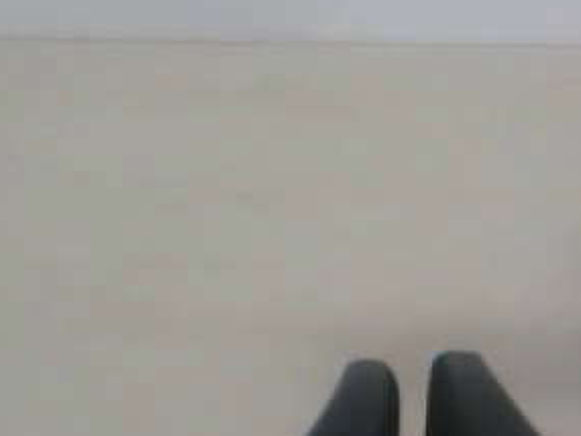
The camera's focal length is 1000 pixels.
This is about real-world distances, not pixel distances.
- Distance of the spot at pixel <480, 66> relative to the spot at pixel <504, 318>? Use a full sentence.
- The spot at pixel <480, 66> lies at a distance from the spot at pixel <504, 318> of about 26.2 centimeters.
- Please determine whether the spot at pixel <76, 119> is closer to the camera than the spot at pixel <259, 343>.
- No.
- Looking at this photo, what's the depth of the spot at pixel <480, 66>? Use a full sentence.
- The estimated depth of the spot at pixel <480, 66> from the camera is 64.4 centimeters.
- Which sits closer to the camera, the spot at pixel <343, 166> or the spot at pixel <241, 345>, in this frame? Use a full sentence.
- Between the spot at pixel <343, 166> and the spot at pixel <241, 345>, the one closer to the camera is the spot at pixel <241, 345>.
- Depth of the spot at pixel <290, 294> from the viewer? Use a full sentence.
- The depth of the spot at pixel <290, 294> is 45.1 centimeters.
- Looking at this photo, what's the depth of the spot at pixel <504, 318>? Use a full sentence.
- Judging by eye, the spot at pixel <504, 318> is 42.7 centimeters from the camera.
- The spot at pixel <76, 119> and the spot at pixel <259, 343>: distance? Use a full sentence.
- A straight line from the spot at pixel <76, 119> to the spot at pixel <259, 343> would be 23.9 centimeters long.
